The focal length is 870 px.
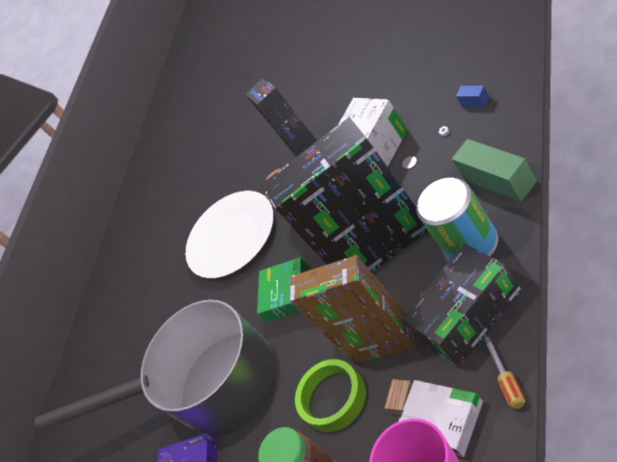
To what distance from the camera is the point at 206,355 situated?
1.314m

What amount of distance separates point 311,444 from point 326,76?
745 mm

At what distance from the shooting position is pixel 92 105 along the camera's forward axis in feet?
5.443

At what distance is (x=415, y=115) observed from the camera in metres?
1.389

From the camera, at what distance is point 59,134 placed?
1578 mm

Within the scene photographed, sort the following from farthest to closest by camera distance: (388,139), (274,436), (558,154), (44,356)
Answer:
(558,154)
(44,356)
(388,139)
(274,436)

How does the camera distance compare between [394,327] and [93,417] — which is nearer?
[394,327]

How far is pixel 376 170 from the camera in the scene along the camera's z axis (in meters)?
1.136

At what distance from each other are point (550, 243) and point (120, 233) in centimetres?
93.1

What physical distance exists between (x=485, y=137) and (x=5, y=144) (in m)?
1.606

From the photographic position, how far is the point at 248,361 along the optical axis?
3.844 feet

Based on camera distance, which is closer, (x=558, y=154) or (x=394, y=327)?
(x=394, y=327)

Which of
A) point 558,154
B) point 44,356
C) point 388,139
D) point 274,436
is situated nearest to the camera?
point 274,436

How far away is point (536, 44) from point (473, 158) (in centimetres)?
26.2

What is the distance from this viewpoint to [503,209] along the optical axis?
1194mm

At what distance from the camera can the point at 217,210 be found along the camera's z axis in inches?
58.40

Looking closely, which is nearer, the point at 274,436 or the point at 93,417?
the point at 274,436

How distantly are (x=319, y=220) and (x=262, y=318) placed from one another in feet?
0.698

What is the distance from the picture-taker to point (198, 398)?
127.4 cm

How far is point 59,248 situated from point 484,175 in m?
0.763

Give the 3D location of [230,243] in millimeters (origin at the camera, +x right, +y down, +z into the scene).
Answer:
(-127, 20, 1432)

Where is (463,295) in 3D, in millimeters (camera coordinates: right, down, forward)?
(189, 78, 1068)

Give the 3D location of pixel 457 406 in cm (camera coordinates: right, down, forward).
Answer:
(17.6, 20.8, 103.1)
